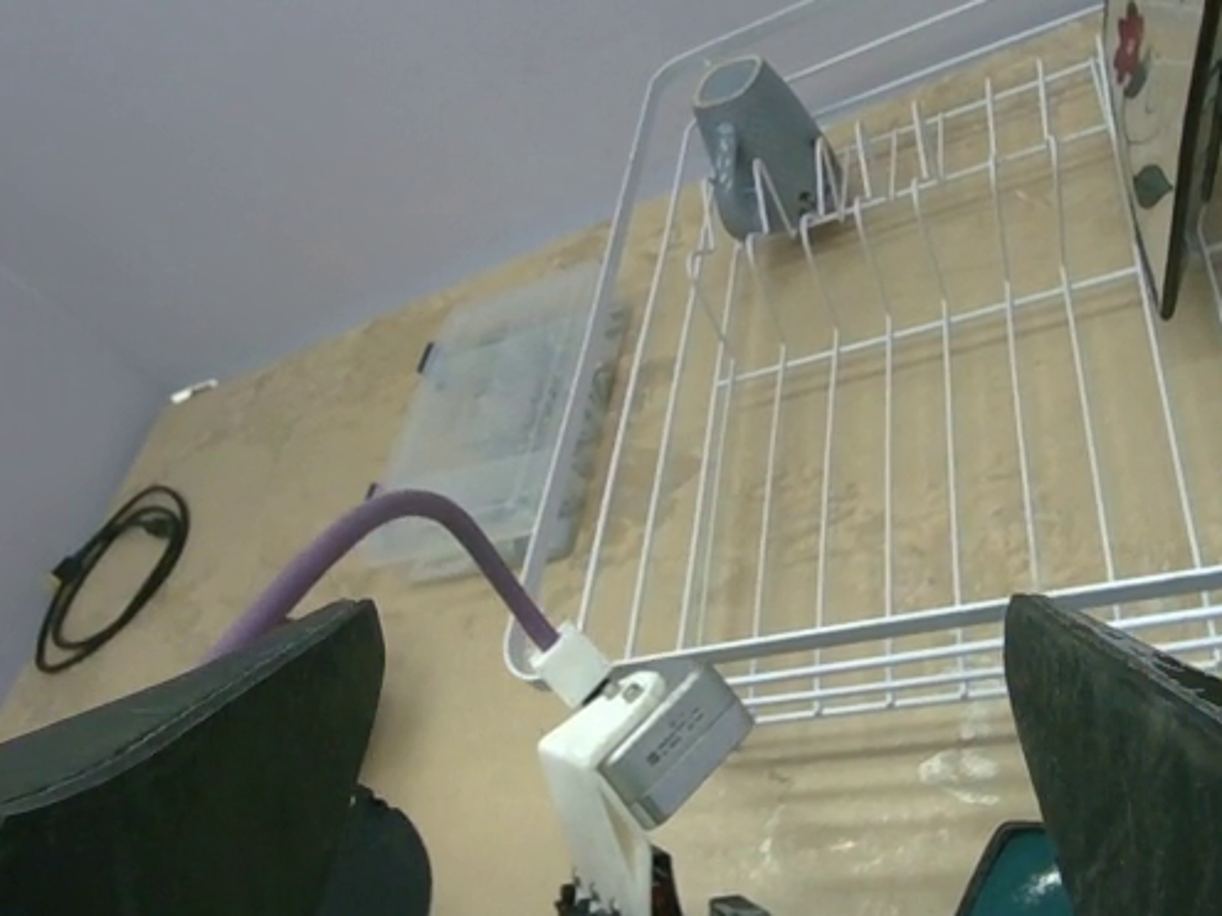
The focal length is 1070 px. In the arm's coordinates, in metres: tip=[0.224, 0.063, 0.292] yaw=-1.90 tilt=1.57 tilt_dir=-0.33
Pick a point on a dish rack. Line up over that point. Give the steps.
Dish rack: pixel (924, 433)
Where the gripper would land: below the picture
Offset right in the picture: about -0.032 m
Offset up in the picture: about 0.270 m
Picture right, in the arm's axes = (cos(yaw), sin(yaw)) = (cos(-1.90), sin(-1.90)) = (-0.323, -0.946)
Picture up, in the arm's axes = (-sin(yaw), cos(yaw)) = (0.946, -0.323)
Move = offset right * picture right + offset up * picture up = -0.032 * (-0.323, -0.946) + 0.270 * (0.946, -0.323) = (0.266, -0.057) m
Goal = tip + move = (0.224, 0.063) + (0.266, -0.057) = (0.490, 0.006) m
Length of the move = sqrt(0.266^2 + (-0.057)^2) = 0.272 m
Lined up before the move (within 0.02 m)? 0.272 >= 0.02, so no
